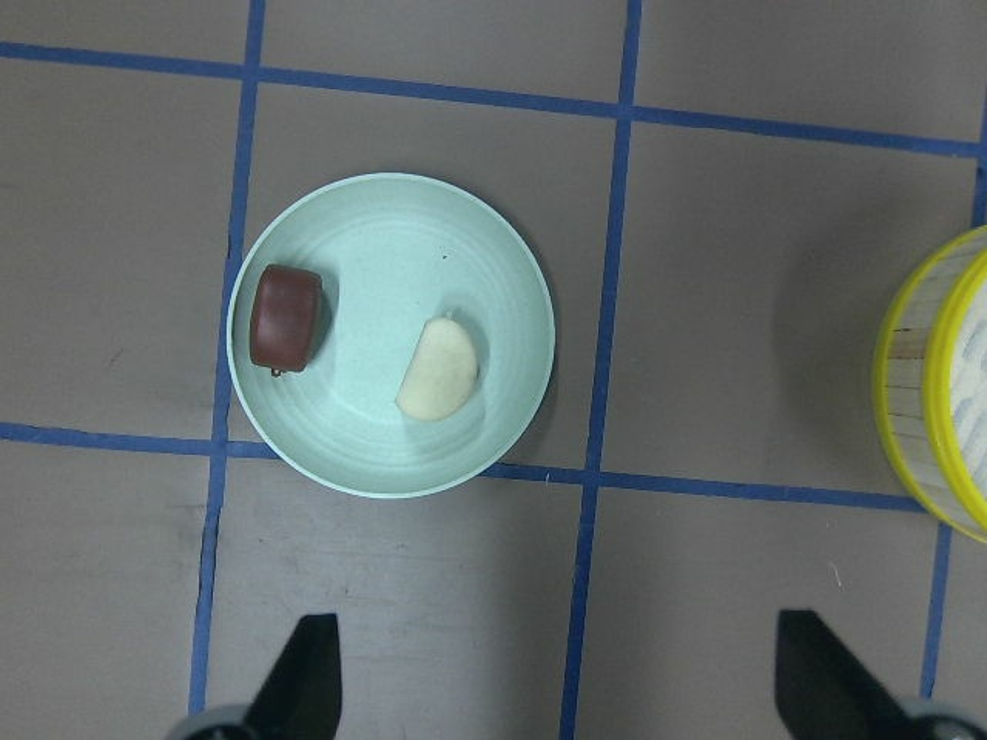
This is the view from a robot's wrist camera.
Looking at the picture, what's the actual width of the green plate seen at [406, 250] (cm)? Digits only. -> 20.0
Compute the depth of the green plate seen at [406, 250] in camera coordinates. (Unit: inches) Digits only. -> 18.1
